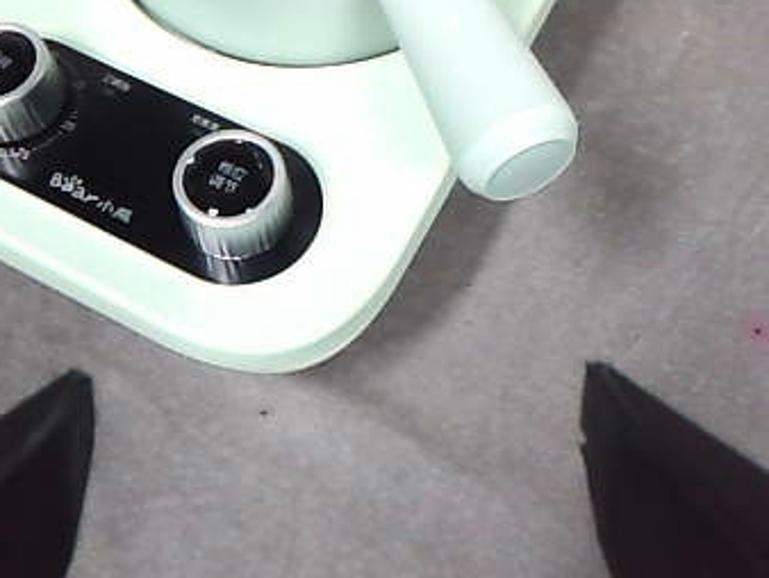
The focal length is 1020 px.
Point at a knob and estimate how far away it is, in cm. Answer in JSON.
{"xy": [230, 176], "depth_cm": 29.3}
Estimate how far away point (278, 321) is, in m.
0.29
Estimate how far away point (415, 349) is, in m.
0.34
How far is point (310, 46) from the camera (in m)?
0.33
